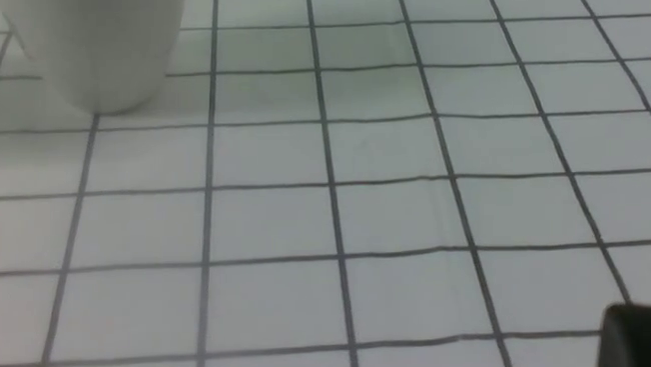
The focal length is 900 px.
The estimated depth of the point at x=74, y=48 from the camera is 35.5 cm.
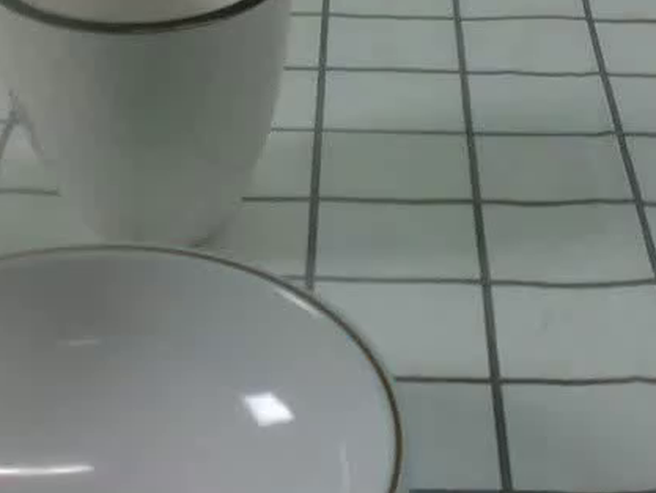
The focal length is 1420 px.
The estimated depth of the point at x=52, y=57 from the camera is 35.1 cm.
